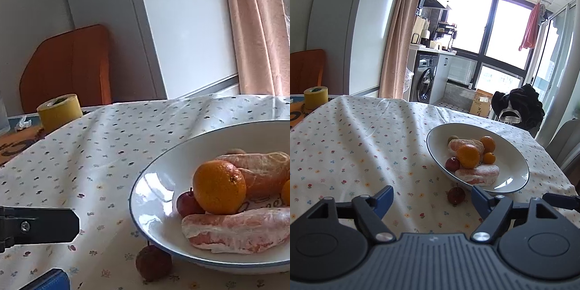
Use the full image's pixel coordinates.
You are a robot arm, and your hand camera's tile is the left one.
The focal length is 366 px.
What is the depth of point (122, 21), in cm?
110.0
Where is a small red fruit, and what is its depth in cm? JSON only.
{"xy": [185, 203], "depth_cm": 29.4}
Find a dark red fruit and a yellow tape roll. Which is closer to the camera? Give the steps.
Dark red fruit: at (153, 262), depth ≈ 25.2 cm
Yellow tape roll: at (59, 109), depth ≈ 61.6 cm
Comparison: 25.2 < 61.6
Answer: dark red fruit
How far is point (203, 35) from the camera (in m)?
1.149
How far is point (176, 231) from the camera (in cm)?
28.1
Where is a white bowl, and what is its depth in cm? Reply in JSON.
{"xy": [164, 215], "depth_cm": 29.5}
